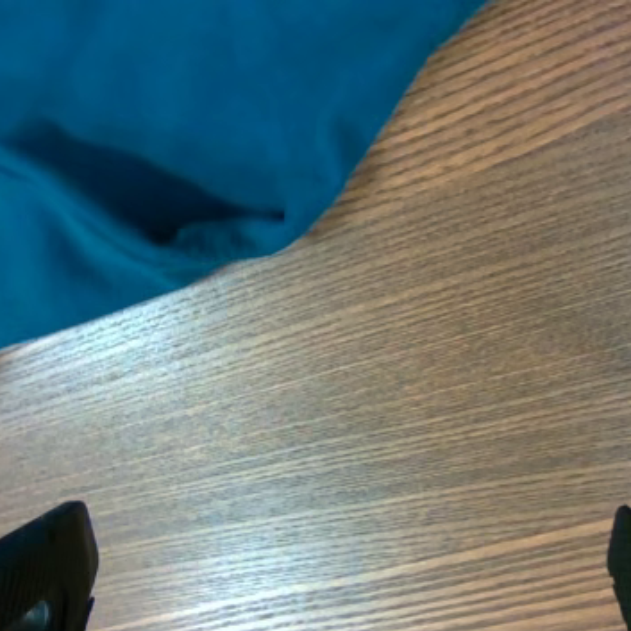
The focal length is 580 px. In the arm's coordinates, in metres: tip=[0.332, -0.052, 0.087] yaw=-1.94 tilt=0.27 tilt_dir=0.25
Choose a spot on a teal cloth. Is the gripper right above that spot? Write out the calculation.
Teal cloth: pixel (67, 151)
Spot straight below the gripper: (414, 363)
Offset right in the image ≈ -0.120 m
Offset up in the image ≈ 0.068 m
Image right, in the arm's axes = (cos(yaw), sin(yaw)) = (cos(-1.94), sin(-1.94)) = (-0.361, -0.933)
Image up, in the arm's axes = (-sin(yaw), cos(yaw)) = (0.933, -0.361)
Move = offset right × image right + offset up × image up = -0.120 × (-0.361, -0.933) + 0.068 × (0.933, -0.361) = (0.107, 0.087) m
New position = tip + move = (0.332, -0.052) + (0.107, 0.087) = (0.439, 0.035) m
Length of the move = √(0.107² + 0.087²) = 0.138 m
Lined up (within 0.02 m)? 0.138 ≥ 0.02, so no
